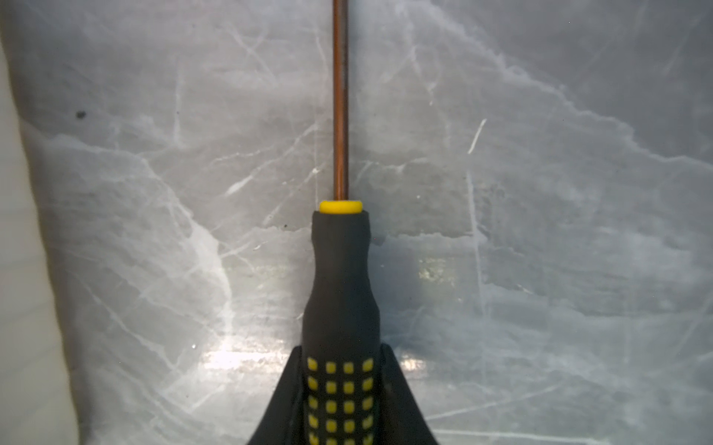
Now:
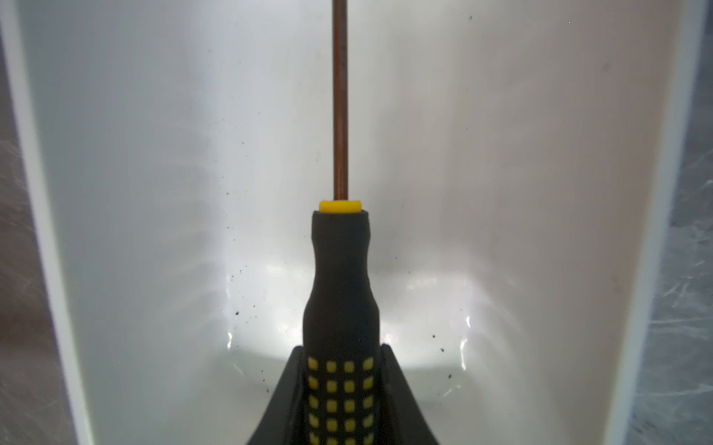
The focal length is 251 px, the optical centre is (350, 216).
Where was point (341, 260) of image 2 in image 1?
moved
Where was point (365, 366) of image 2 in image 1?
on the gripper
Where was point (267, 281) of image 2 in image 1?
out of view
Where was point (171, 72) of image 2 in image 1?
out of view
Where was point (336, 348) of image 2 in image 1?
moved
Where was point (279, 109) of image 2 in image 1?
out of view
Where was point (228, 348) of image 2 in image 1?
out of view
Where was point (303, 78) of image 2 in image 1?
out of view
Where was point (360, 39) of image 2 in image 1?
out of view
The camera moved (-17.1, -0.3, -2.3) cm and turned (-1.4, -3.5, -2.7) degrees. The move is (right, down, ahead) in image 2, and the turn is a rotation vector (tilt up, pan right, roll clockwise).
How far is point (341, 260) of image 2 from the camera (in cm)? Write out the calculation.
Same point in image 1: it moved, so can't triangulate
Estimated depth ≈ 7.3 cm
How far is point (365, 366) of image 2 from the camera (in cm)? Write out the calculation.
Same point in image 1: it moves with the camera, so can't triangulate
Estimated depth ≈ 6.9 cm
